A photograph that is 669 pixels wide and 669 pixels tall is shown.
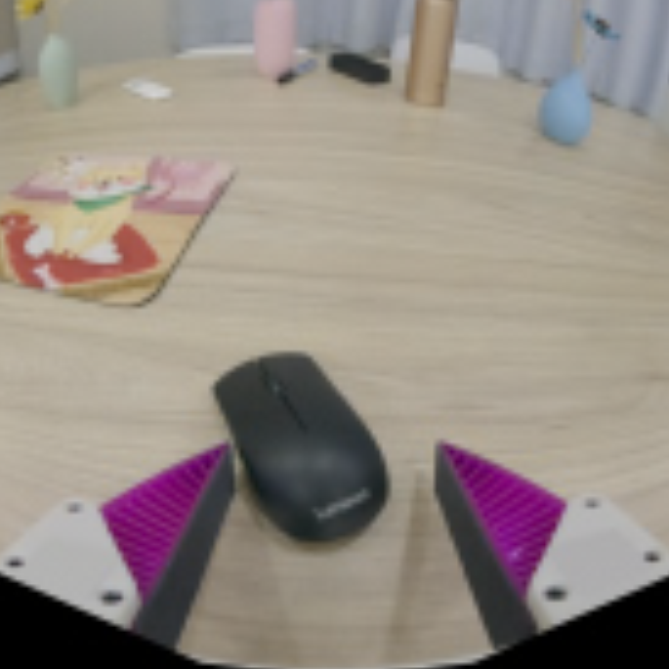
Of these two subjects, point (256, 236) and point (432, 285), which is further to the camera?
point (256, 236)

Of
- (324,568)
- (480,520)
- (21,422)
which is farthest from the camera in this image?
(21,422)

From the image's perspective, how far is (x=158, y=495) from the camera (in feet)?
0.39

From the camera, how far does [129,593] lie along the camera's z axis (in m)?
0.07

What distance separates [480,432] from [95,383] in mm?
224

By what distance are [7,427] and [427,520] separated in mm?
241

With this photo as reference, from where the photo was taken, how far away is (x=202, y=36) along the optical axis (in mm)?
1007

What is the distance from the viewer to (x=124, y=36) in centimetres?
100.4

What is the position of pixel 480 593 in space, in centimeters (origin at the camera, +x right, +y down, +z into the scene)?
(3.8, 7.1, 9.4)

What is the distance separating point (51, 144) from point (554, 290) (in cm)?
61.7

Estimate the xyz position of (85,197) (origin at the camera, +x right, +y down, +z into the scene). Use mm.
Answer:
(-245, -127, 351)

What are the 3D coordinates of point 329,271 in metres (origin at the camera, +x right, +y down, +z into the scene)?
(-0.004, -0.045, 0.305)

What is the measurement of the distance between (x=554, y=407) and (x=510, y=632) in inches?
7.62

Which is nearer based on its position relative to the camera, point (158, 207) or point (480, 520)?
point (480, 520)

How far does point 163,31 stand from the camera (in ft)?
3.33

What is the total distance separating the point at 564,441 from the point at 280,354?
17.3cm

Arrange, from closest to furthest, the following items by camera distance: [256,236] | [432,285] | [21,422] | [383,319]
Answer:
[21,422]
[383,319]
[432,285]
[256,236]

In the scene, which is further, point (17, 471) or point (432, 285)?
point (432, 285)

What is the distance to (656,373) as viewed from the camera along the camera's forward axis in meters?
0.26

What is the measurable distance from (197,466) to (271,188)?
0.30m

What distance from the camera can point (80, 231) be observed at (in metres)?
0.31

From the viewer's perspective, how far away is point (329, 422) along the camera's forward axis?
19.0 centimetres

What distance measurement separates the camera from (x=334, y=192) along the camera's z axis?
378 mm
